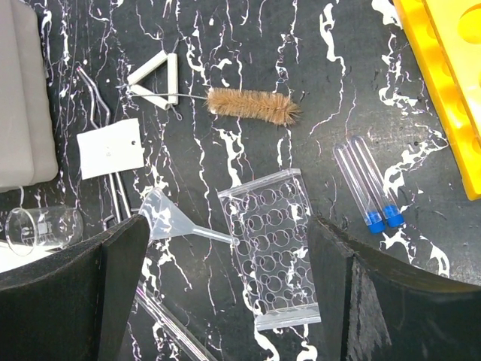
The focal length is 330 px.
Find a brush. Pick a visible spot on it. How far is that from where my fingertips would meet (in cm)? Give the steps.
Where the fingertips would meet: at (225, 222), depth ≈ 14.9 cm
Brush: at (269, 107), depth ≈ 30.2 cm
Ahead = object depth - fingertip depth = 30.2 - 14.9 = 15.3 cm
Right of the fingertips ≈ 3.3 cm
Down from the fingertips ≈ -8.9 cm
Total distance = √(ahead² + right² + down²) = √(15.3² + 3.3² + (-8.9)²) = 18.0 cm
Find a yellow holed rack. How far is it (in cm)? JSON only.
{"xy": [477, 60], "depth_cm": 17.5}
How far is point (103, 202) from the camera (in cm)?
41.7
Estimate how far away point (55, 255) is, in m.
0.09
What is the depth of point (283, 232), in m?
0.32
